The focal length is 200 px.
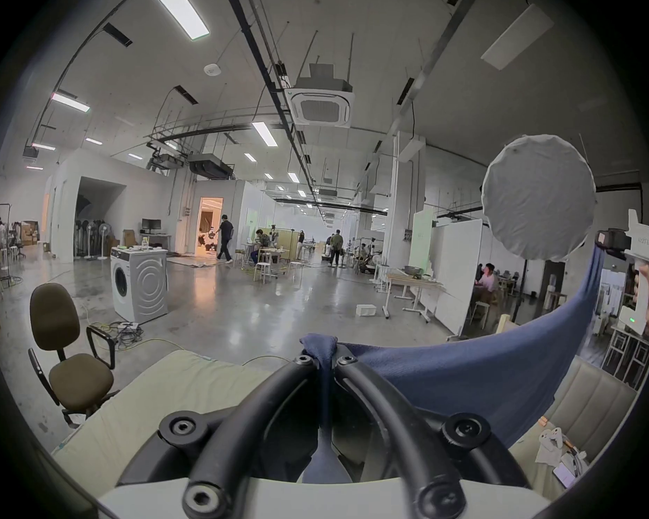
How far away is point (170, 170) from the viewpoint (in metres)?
5.532

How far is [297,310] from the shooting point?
3277 millimetres

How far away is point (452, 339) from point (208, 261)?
6.696 metres

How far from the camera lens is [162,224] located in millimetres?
5662

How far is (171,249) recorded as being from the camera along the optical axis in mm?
5807

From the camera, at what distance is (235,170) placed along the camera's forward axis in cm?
674.4

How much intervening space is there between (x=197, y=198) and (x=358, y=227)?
641.9 cm

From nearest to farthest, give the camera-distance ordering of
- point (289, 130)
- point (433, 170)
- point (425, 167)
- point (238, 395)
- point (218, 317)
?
point (238, 395) → point (218, 317) → point (289, 130) → point (425, 167) → point (433, 170)

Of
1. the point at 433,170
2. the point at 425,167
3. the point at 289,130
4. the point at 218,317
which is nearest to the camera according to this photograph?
the point at 218,317

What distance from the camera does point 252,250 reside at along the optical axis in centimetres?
625.3

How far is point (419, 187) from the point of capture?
5723 mm

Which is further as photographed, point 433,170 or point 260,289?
point 433,170

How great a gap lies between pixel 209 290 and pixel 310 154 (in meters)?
6.769

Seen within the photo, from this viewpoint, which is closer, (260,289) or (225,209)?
(260,289)

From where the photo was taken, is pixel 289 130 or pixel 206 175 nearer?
pixel 289 130

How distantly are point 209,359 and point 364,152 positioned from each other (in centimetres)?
803.9

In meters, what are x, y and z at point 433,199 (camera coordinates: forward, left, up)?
(6.634, -4.168, 2.294)

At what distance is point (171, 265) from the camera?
4.657 m

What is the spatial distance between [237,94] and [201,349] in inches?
246.05

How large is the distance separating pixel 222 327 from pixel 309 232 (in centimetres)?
585.5

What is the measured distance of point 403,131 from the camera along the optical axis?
17.529ft

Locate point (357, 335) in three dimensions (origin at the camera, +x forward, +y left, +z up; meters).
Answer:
(2.513, -0.446, -1.024)

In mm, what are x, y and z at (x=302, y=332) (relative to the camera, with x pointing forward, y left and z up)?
(2472, 285, -957)
